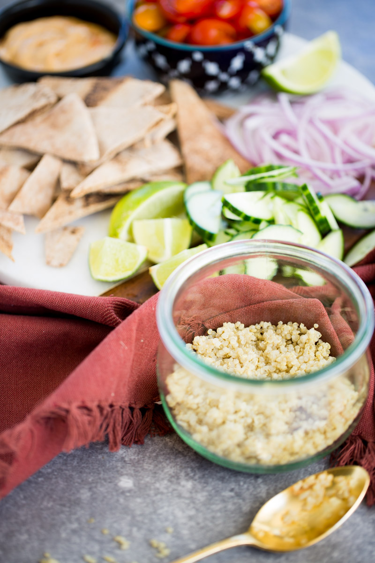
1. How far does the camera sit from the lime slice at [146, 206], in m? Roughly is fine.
About 0.44 meters.
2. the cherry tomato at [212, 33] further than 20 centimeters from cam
Yes.
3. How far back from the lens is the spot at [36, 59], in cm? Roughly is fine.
About 53 centimeters from the camera.
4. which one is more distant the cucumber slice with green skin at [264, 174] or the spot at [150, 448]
The cucumber slice with green skin at [264, 174] is the farther one.
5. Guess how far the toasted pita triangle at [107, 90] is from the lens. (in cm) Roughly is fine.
It's 49 centimeters away.
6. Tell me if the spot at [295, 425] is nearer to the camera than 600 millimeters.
Yes.
